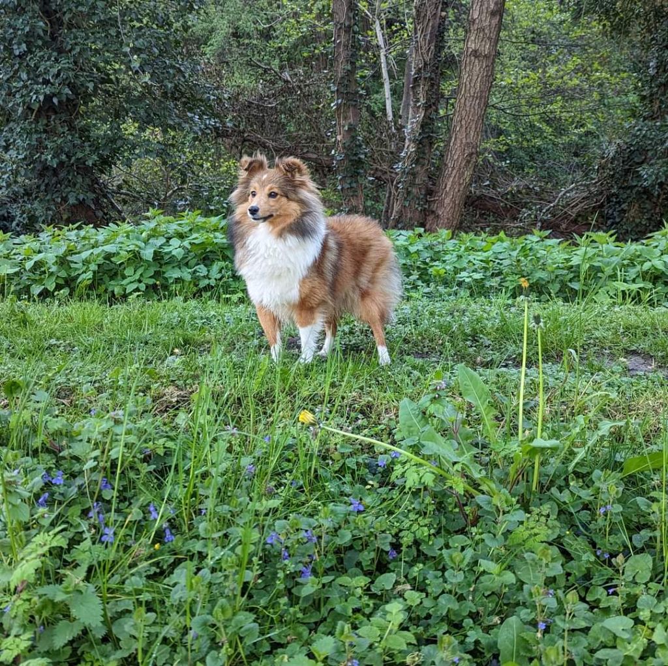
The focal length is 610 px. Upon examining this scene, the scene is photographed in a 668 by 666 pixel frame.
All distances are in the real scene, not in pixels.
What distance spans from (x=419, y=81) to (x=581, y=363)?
7233 millimetres

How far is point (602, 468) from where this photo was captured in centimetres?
253

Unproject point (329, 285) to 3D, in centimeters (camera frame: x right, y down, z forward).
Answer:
(-3, -33, 418)

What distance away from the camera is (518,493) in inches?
92.1

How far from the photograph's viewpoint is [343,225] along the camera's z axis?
15.3 feet

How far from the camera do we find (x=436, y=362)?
12.7ft

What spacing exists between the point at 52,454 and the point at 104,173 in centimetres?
856

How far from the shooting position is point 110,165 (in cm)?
987

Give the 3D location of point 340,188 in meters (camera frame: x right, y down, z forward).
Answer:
(0.12, -2.56, 10.67)

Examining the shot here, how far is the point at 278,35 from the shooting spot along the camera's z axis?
14.4 m

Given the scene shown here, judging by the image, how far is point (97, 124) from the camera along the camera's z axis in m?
9.50

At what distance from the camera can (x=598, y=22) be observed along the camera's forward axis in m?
12.6

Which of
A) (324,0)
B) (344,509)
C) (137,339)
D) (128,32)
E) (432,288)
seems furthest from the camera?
(324,0)

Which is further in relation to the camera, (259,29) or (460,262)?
(259,29)

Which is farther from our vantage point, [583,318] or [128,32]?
[128,32]

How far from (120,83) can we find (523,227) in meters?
8.08

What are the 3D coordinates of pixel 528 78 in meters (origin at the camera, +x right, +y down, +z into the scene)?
(4.45, -5.85, 13.89)

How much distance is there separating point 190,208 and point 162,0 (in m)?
3.55

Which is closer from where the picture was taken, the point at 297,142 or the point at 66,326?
the point at 66,326

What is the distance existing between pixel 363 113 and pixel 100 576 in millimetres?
13114

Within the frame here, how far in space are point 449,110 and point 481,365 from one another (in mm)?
10101

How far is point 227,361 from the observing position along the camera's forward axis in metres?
3.26

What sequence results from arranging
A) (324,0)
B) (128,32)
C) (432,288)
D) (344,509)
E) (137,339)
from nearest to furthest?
(344,509), (137,339), (432,288), (128,32), (324,0)
